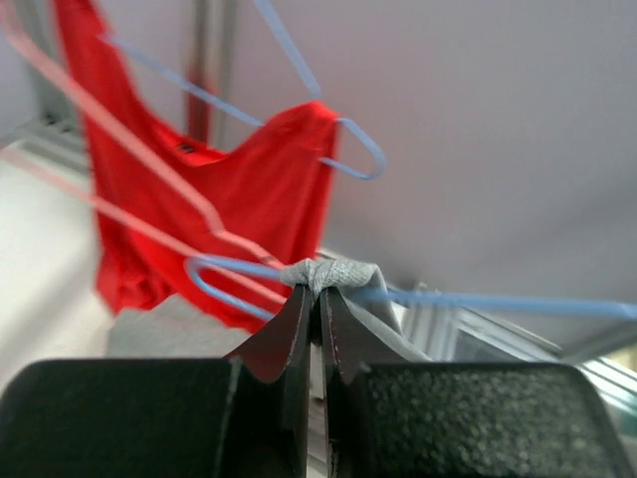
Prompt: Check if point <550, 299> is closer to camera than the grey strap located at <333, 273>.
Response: no

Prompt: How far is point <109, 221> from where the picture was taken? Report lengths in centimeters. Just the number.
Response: 53.8

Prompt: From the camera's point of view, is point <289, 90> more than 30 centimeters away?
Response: yes

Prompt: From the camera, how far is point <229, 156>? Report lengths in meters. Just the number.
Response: 0.401

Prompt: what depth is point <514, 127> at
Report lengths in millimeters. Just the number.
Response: 448

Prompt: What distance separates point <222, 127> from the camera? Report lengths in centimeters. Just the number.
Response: 50.2

